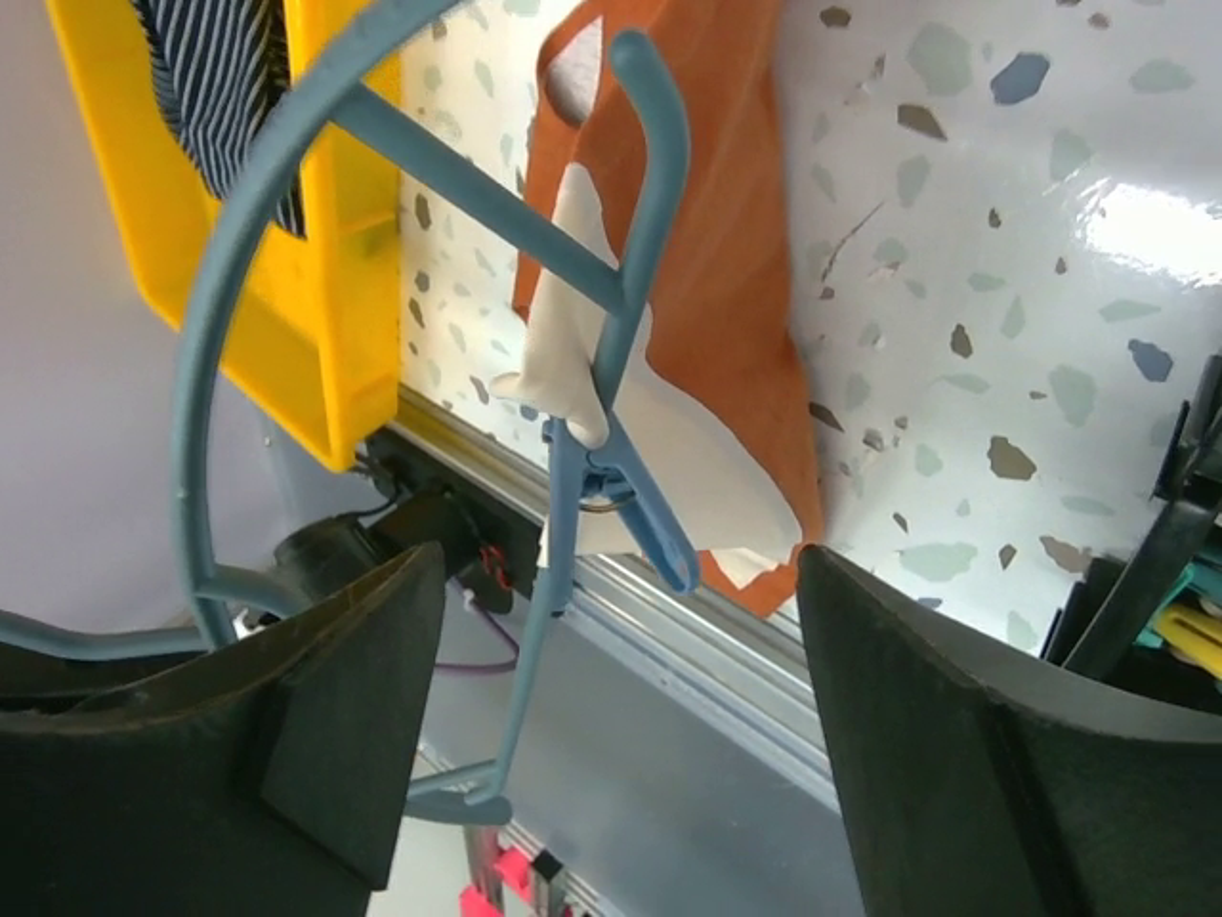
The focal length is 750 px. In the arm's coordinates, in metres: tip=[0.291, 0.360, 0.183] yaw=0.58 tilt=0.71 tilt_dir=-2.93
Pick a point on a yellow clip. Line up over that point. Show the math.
Yellow clip: pixel (1186, 629)
Spot straight below the gripper: (936, 286)
Gap right in the picture ≈ 0.112 m
Gap up in the picture ≈ -0.085 m
Picture right, in the arm's axes = (cos(yaw), sin(yaw)) = (cos(0.58), sin(0.58)) = (0.836, 0.548)
Picture up, in the arm's axes = (-sin(yaw), cos(yaw)) = (-0.548, 0.836)
Move = gap right · picture right + gap up · picture up = 0.112 · (0.836, 0.548) + (-0.085) · (-0.548, 0.836) = (0.140, -0.010) m
Target = tip + move = (0.291, 0.360) + (0.140, -0.010) = (0.431, 0.350) m
Length of the move = √(0.140² + (-0.010)²) = 0.140 m
Lined up before moving (within 0.02 m)? 0.140 ≥ 0.02, so no
